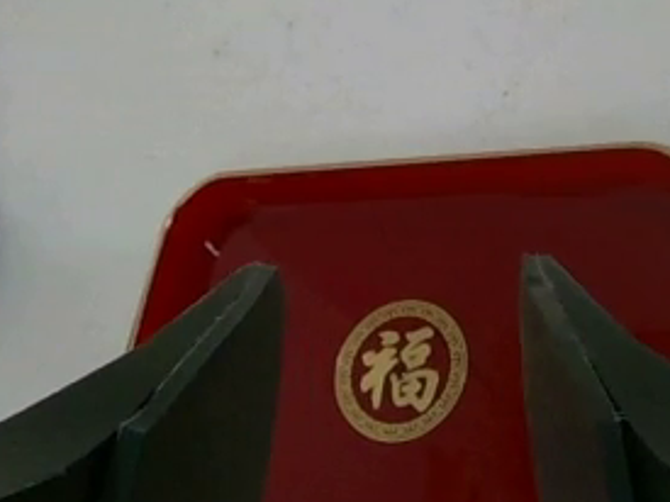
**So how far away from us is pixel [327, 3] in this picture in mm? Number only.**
479

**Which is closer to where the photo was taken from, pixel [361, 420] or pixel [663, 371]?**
pixel [663, 371]

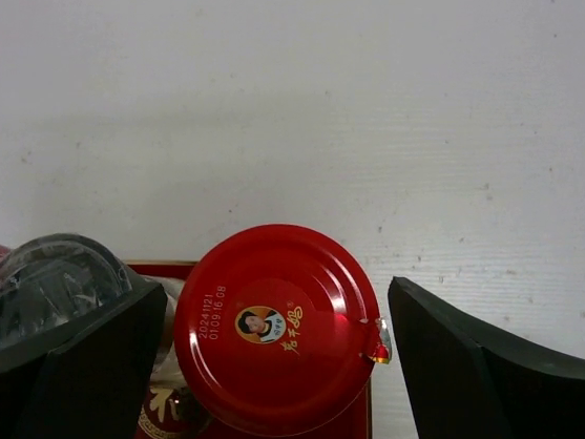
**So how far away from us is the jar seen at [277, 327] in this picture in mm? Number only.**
126

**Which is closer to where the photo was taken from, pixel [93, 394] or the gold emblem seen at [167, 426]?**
pixel [93, 394]

